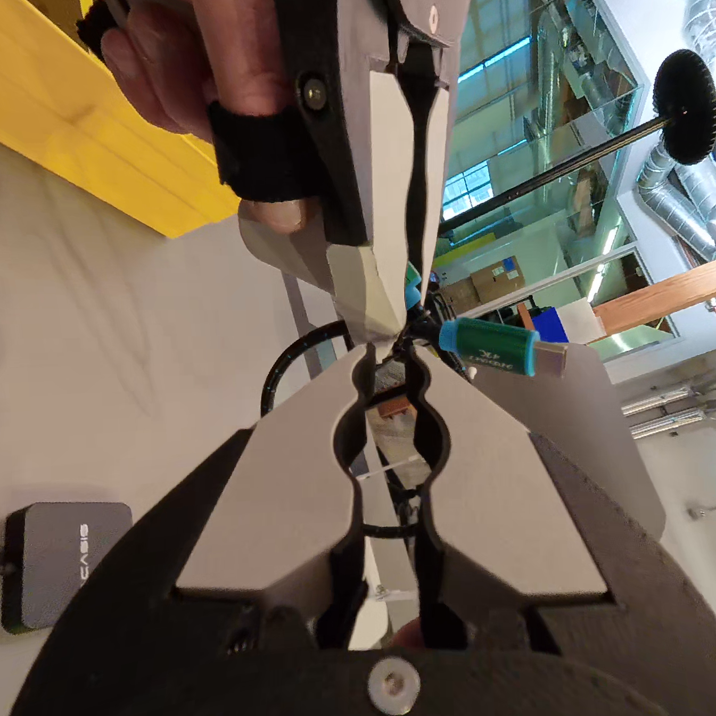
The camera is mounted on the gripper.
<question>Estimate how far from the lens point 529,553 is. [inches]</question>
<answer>Approx. 2.5in</answer>
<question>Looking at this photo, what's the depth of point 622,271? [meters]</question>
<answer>Approx. 4.030m</answer>
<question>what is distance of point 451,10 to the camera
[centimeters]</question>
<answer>Approx. 13.5cm</answer>
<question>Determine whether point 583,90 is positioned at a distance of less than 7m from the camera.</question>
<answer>Yes</answer>
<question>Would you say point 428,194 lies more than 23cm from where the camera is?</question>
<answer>No</answer>
